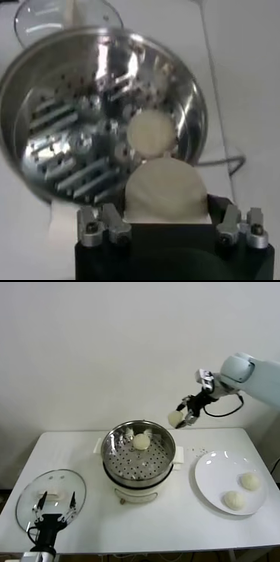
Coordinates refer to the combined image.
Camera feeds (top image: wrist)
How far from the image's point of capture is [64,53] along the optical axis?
1.416 feet

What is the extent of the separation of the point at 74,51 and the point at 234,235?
0.40 metres

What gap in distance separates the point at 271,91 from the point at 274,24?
280mm

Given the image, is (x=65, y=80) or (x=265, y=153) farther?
(x=265, y=153)

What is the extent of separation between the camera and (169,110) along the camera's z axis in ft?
1.46

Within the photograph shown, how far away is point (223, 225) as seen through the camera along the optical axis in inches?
6.18

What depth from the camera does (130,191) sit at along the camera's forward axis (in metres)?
0.24

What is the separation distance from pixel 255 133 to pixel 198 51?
1.013ft

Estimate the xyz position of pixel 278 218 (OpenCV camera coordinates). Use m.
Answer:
(0.304, 0.172, 0.531)

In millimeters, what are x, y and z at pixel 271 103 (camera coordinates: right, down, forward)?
(358, -98, 663)

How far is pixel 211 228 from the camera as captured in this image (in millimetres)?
162

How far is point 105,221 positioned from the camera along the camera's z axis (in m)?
0.16

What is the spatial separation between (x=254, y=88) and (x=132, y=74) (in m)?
0.38

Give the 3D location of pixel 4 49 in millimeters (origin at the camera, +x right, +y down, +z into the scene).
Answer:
(-334, -224, 640)

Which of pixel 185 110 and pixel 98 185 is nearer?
pixel 98 185

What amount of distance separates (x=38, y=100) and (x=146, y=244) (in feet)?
1.14

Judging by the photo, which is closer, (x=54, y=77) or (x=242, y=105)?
(x=54, y=77)

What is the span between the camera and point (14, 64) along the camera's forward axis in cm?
36.6

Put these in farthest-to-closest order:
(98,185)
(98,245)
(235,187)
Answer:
(235,187)
(98,185)
(98,245)

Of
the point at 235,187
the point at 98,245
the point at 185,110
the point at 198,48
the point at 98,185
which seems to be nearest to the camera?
the point at 98,245

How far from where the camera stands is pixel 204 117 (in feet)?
1.24

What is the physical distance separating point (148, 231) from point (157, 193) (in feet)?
0.24

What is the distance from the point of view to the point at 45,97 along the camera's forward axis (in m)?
0.43
